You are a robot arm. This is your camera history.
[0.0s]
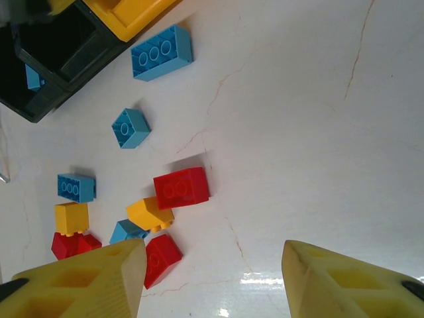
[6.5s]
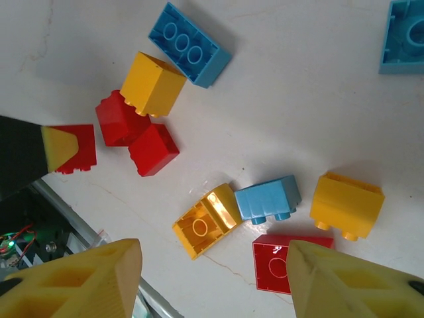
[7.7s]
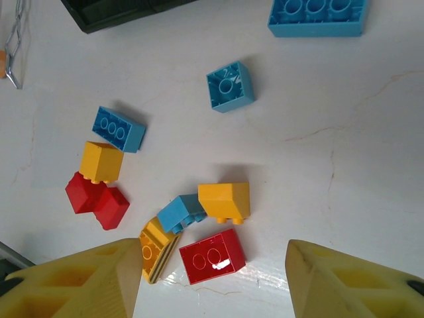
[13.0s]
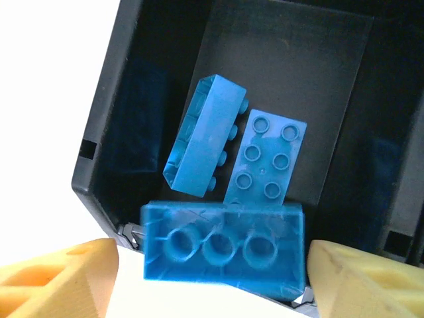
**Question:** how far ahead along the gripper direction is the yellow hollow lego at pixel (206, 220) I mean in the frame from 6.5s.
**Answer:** About 8 cm.

